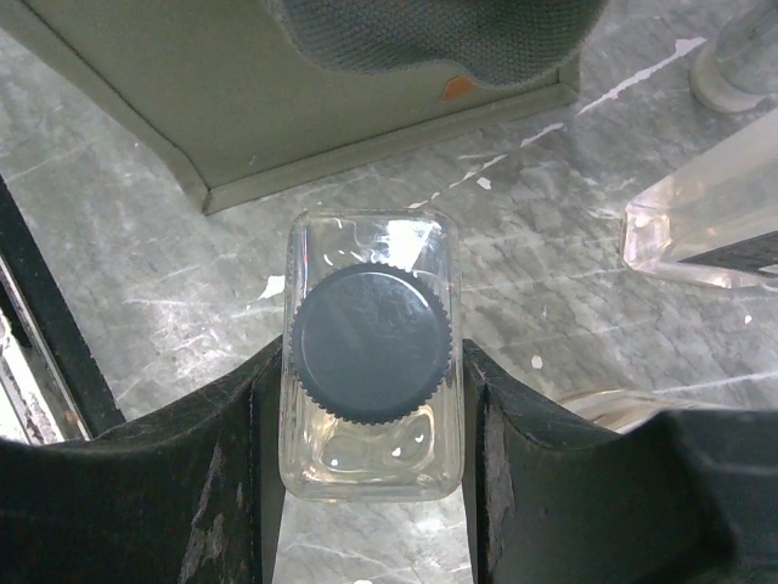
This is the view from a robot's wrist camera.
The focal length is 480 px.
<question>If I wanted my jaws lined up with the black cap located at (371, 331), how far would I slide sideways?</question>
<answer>left 3 mm</answer>
